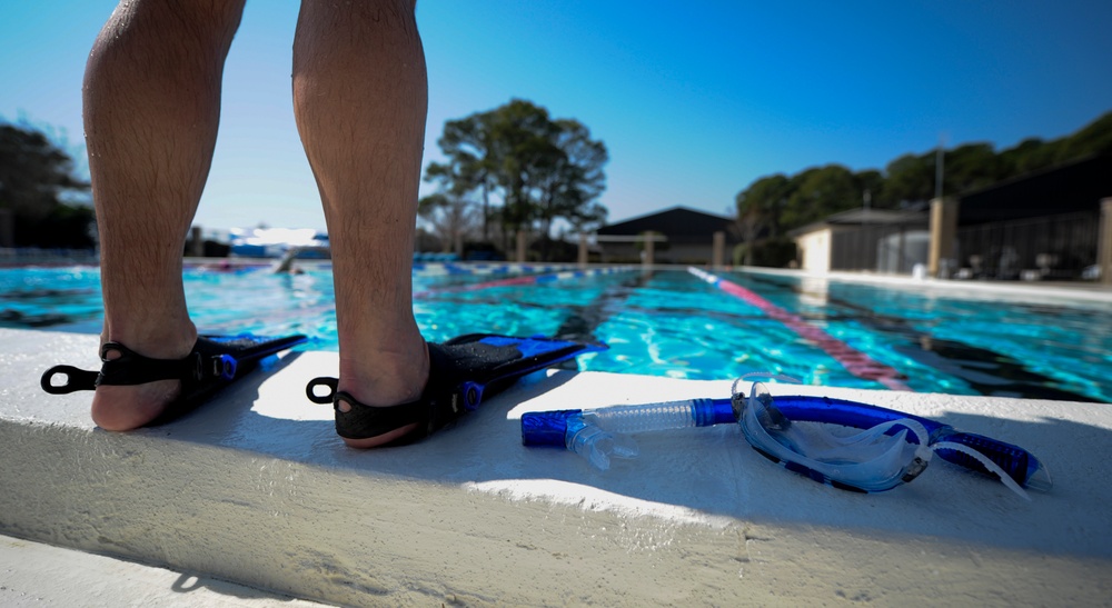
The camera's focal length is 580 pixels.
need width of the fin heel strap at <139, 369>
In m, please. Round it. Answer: 0.03m
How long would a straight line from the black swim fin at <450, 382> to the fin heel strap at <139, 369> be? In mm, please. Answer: 282mm
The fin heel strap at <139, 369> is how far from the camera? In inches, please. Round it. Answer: 21in
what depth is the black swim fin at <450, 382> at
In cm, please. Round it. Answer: 55cm
